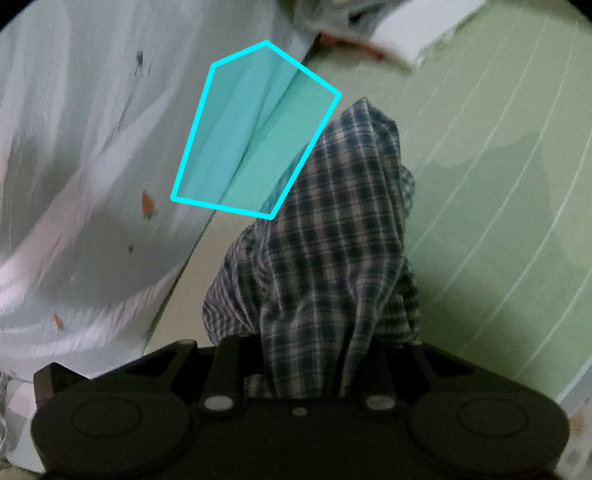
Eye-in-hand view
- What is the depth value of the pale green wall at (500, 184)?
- Approximately 174 mm.
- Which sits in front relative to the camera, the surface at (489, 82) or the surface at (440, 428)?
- I'd say the surface at (440, 428).
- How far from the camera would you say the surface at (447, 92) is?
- Somewhere near 233 mm.
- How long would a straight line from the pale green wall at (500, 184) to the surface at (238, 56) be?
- Looks like 487 mm.
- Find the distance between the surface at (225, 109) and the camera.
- Maybe 472 mm.
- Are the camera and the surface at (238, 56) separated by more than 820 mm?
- no
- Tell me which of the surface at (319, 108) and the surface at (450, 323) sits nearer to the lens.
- The surface at (450, 323), I think.
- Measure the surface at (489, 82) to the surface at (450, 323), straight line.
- About 248 mm, straight-line.
